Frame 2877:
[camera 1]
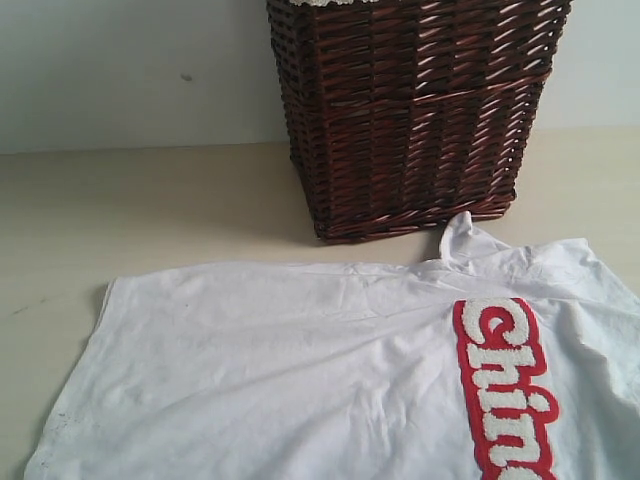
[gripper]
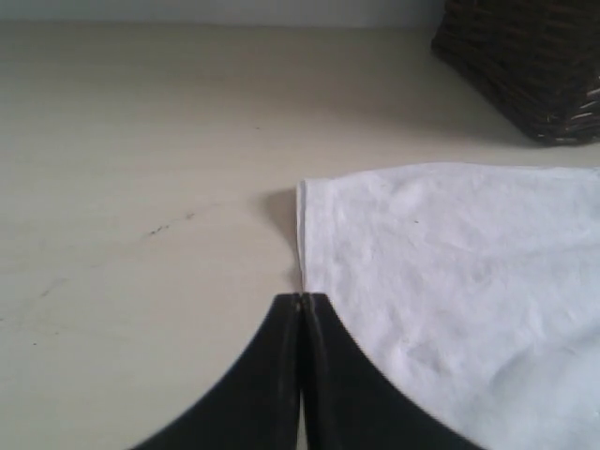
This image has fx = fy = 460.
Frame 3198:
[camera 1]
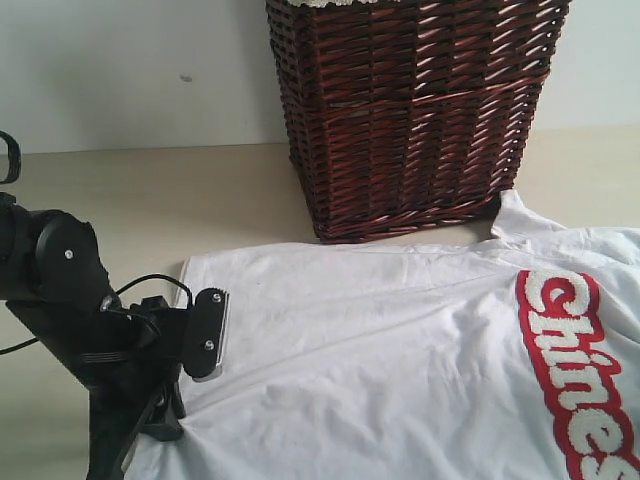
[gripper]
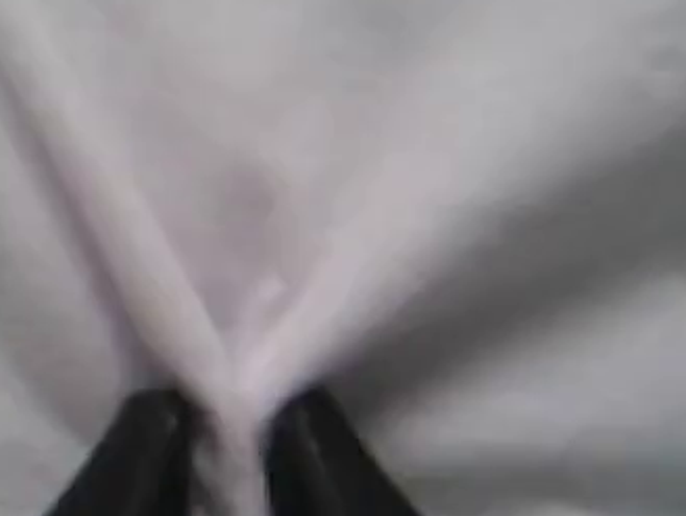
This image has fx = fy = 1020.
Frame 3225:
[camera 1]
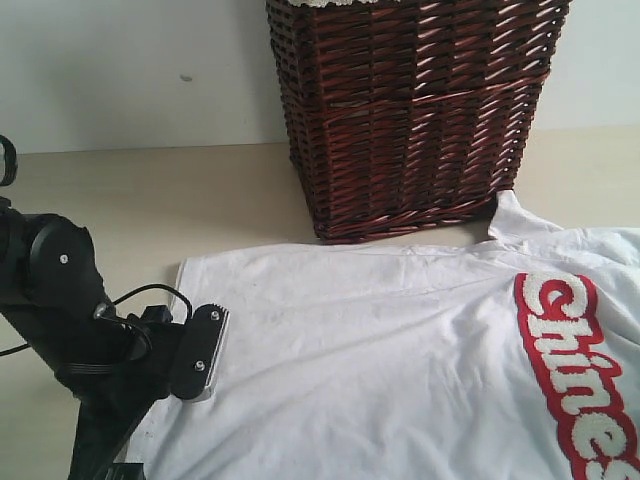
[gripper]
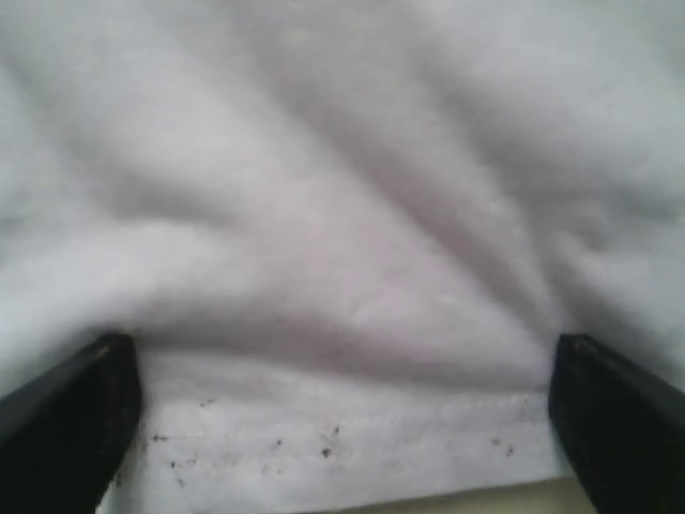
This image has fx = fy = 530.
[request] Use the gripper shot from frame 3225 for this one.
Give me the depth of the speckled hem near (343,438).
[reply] Close to 11.7 cm.
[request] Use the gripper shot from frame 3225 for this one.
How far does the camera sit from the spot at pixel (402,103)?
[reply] About 10.4 cm from the camera.
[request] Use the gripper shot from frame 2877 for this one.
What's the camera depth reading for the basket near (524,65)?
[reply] The basket near (524,65) sits about 45.6 cm away.
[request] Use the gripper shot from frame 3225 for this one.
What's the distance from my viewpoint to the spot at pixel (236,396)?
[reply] Approximately 11.7 cm.
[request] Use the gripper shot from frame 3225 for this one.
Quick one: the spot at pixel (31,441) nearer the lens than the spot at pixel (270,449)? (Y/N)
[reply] Y.
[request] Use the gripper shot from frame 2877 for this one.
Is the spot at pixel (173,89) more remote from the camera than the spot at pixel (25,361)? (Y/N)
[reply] Y.
